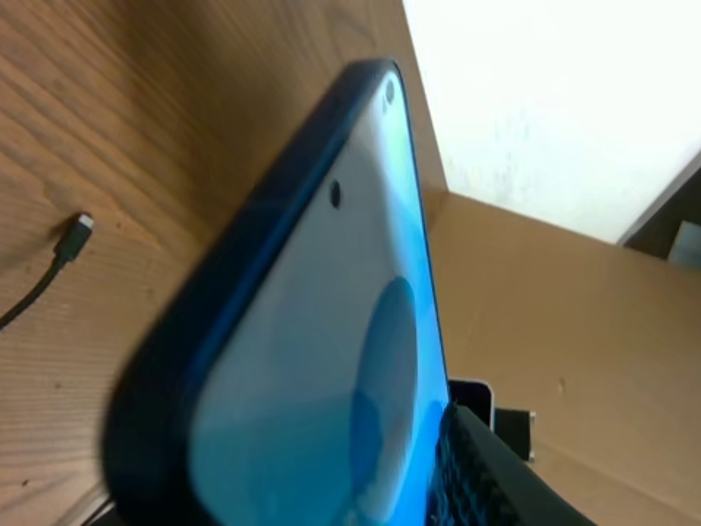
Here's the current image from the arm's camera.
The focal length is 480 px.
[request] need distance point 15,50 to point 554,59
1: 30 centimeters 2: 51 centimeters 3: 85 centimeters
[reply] 2: 51 centimeters
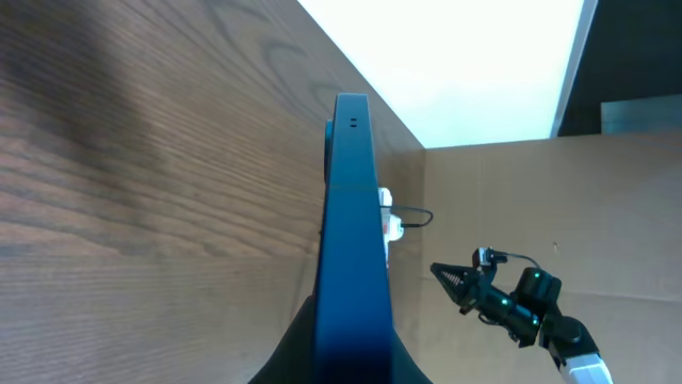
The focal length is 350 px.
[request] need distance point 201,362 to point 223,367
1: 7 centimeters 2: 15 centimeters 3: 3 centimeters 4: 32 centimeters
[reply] 3: 3 centimeters
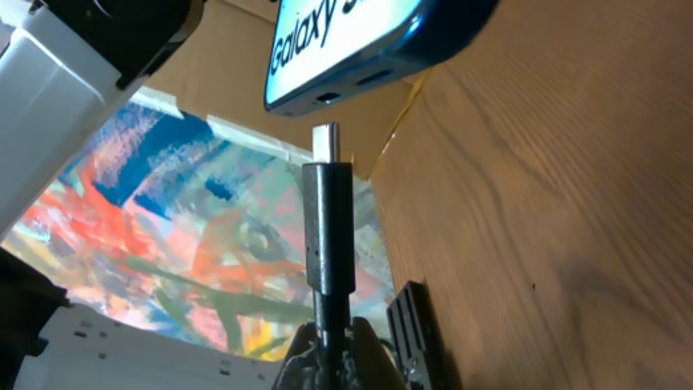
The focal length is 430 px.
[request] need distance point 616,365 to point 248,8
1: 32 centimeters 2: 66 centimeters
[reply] 2: 66 centimeters
